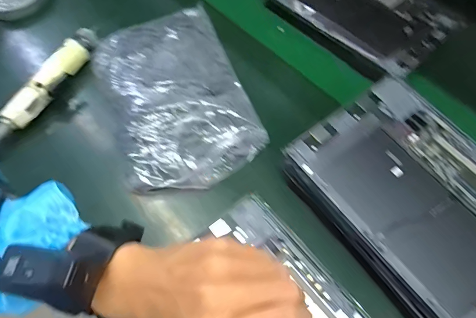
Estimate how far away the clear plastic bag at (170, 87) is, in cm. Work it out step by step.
Edge pixels: (151, 19), (207, 189)
True size ≈ 24.1 cm
Size in the image = sqrt((207 - 151)^2 + (189 - 19)^2) = 179 px
Focal length ≈ 350 px
Depth = focal length * true size / size in the image = 350 * 24.1 / 179 = 47.1 cm
